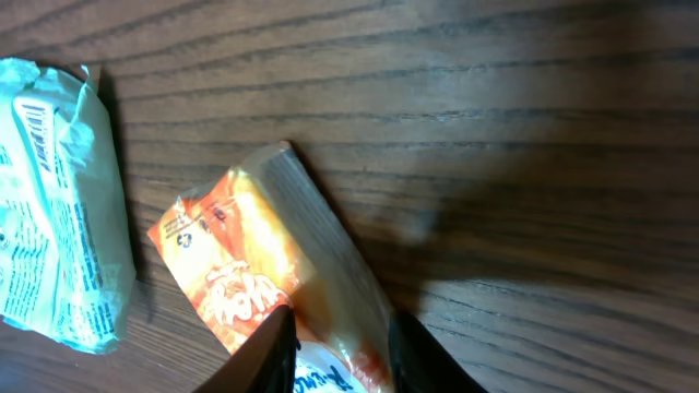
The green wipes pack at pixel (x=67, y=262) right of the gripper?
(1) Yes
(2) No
2
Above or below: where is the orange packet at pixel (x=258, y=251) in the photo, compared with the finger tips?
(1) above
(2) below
1
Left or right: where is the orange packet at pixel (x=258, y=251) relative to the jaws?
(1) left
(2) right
1
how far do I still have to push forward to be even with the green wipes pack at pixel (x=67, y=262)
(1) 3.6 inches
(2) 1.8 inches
2
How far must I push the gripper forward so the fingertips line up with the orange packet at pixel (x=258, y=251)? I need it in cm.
0.8 centimeters.
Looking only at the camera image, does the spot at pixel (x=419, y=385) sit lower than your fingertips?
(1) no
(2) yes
2
